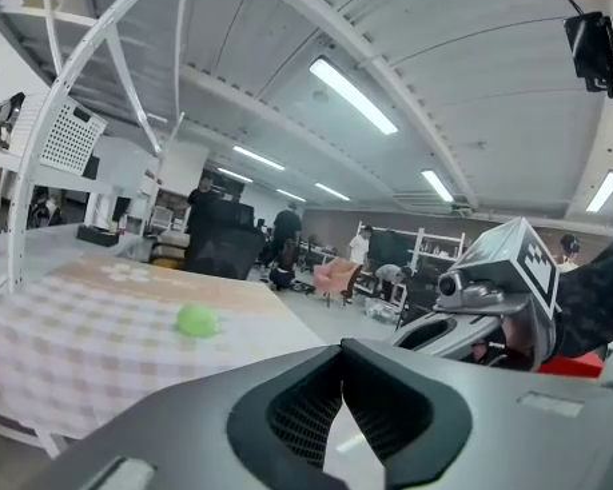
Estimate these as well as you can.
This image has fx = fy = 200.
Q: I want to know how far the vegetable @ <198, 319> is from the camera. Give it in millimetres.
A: 418 mm
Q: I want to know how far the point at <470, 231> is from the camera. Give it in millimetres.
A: 3401 mm
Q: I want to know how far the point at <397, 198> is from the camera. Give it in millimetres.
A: 4531 mm
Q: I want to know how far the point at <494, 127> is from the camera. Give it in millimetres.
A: 1504 mm
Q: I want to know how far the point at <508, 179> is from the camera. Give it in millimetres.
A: 2207 mm
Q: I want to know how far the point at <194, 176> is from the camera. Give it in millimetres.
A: 5065 mm
